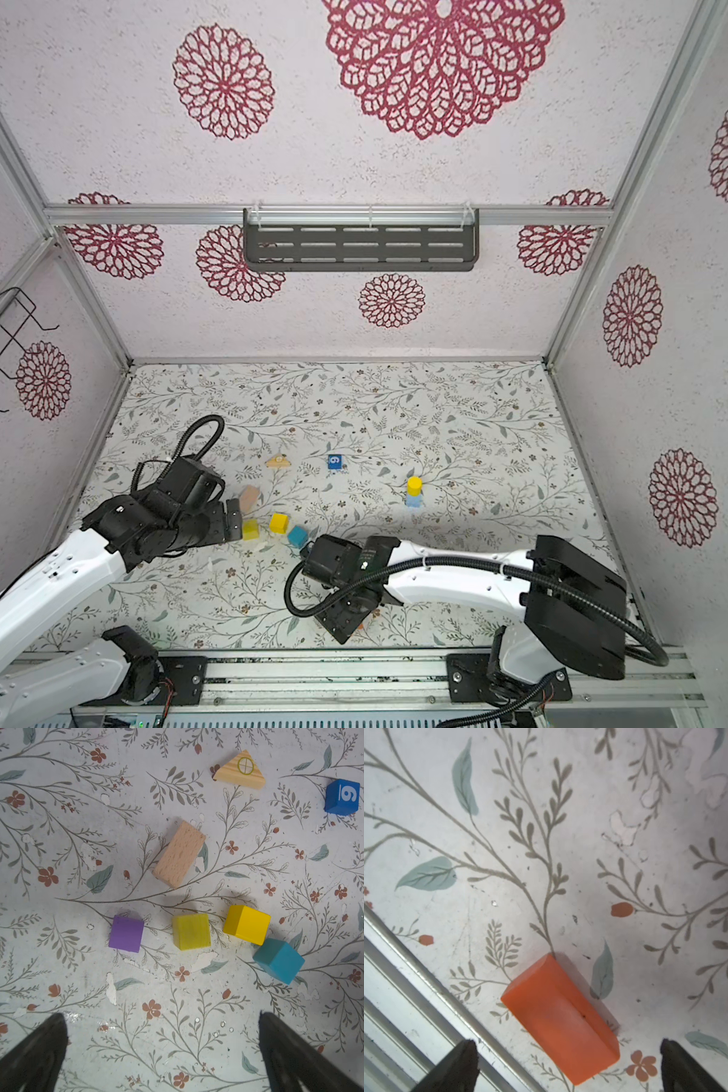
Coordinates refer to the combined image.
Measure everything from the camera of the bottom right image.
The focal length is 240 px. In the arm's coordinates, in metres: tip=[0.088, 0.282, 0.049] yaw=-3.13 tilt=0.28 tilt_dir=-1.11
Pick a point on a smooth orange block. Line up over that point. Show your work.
Smooth orange block: at (560, 1021)
Going straight down, the gripper lands at: (571, 1023)
Error right in the picture ≈ -0.006 m
Error up in the picture ≈ 0.001 m
Picture right, in the arm's axes = (cos(yaw), sin(yaw)) = (cos(-3.13), sin(-3.13)) = (-1.000, -0.012)
Picture up, in the arm's axes = (-sin(yaw), cos(yaw)) = (0.012, -1.000)
Move = error right × picture right + error up × picture up = -0.006 × (-1.000, -0.012) + 0.001 × (0.012, -1.000) = (0.006, -0.001) m
New position = tip + move = (0.088, 0.282) + (0.006, -0.001) = (0.094, 0.281) m
Length of the move = √(0.006² + (-0.001)²) = 0.006 m
Lined up before the move (within 0.02 m)? 0.006 < 0.02, so yes
